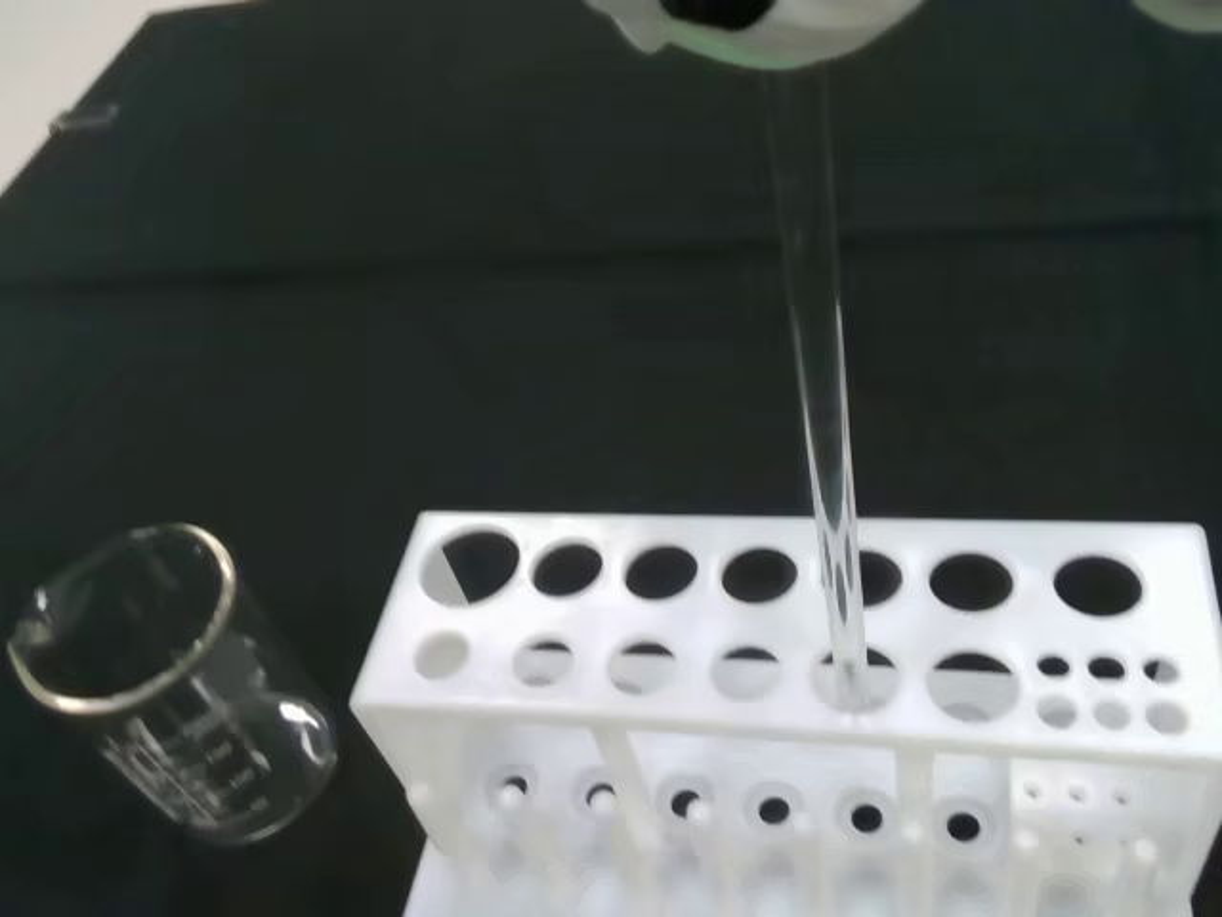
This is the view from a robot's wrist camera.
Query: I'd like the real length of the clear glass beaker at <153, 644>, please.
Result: 112 mm.
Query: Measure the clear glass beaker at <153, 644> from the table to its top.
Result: 96 mm.
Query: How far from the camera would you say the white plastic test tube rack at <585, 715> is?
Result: 312 mm.
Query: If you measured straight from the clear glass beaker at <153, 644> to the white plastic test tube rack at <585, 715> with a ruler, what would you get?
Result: 170 mm.
